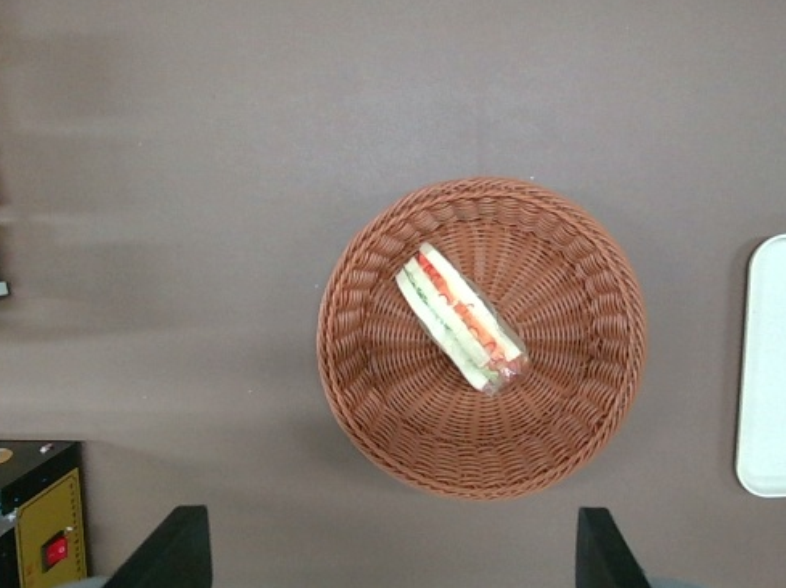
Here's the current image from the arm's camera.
Operator: In the approach direction, what's the distance between the fingertips and the small triangular sandwich wedge at 460,317? Report lengths in centimetres.
Robot: The small triangular sandwich wedge at 460,317: 38.1 cm.
Operator: Which way must you shift to be aligned with the small triangular sandwich wedge at 460,317: left or right?
Robot: Easy: right.
Operator: How much more forward travel do the fingers need to be level with the round reddish-brown wicker basket at 362,391? Report lengths in centimetres.
Robot: Around 41.5 cm forward.
Operator: Tell me which way, left or right, the TCP should go for the round reddish-brown wicker basket at 362,391.
Robot: Left.
